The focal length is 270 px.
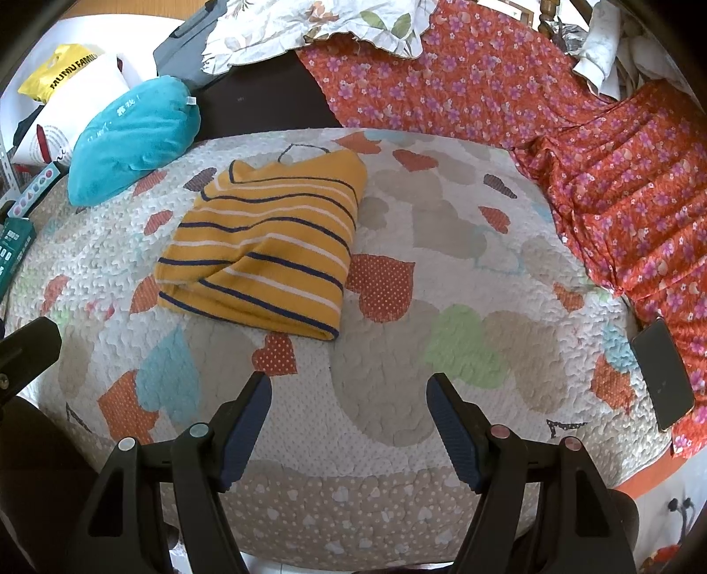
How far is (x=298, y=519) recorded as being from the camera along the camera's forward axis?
0.160m

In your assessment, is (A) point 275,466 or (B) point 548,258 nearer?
(A) point 275,466

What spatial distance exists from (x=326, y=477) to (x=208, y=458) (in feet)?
0.485

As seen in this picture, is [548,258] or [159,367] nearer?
[159,367]

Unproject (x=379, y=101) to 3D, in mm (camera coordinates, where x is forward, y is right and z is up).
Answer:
(470, 66, 443)

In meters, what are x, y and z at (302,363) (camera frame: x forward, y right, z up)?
(0.229, -0.040, -0.052)

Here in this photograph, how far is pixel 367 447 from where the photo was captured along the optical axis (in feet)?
0.631

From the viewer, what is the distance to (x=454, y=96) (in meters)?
0.432

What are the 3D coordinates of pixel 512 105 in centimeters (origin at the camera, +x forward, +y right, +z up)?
(40.8, 37.2, 45.2)

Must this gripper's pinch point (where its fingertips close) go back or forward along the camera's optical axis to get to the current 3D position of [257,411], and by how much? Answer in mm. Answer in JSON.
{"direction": "back", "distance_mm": 36}

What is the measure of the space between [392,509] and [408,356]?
5.37 inches

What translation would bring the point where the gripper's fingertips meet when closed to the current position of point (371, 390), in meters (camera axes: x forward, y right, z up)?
(0.090, 0.018, -0.036)

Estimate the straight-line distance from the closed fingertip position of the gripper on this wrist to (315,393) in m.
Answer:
0.098

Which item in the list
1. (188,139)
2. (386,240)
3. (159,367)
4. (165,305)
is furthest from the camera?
(188,139)

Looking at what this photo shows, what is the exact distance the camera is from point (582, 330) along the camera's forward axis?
0.833ft

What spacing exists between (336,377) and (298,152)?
427mm

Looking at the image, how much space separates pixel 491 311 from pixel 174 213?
0.485 m

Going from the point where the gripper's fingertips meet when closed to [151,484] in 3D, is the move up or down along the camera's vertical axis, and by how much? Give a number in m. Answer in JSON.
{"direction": "down", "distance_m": 0.021}

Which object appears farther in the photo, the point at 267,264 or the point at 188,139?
the point at 188,139

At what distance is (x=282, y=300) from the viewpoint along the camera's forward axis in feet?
0.740

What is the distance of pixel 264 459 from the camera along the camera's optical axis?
0.600 feet

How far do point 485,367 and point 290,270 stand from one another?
0.203 meters

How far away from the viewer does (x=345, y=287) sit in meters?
0.281

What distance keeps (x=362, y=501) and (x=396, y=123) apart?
66.9 cm

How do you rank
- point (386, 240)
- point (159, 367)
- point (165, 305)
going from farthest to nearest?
point (386, 240) → point (165, 305) → point (159, 367)

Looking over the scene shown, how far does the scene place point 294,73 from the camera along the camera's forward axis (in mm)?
418

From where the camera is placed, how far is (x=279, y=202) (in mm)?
251
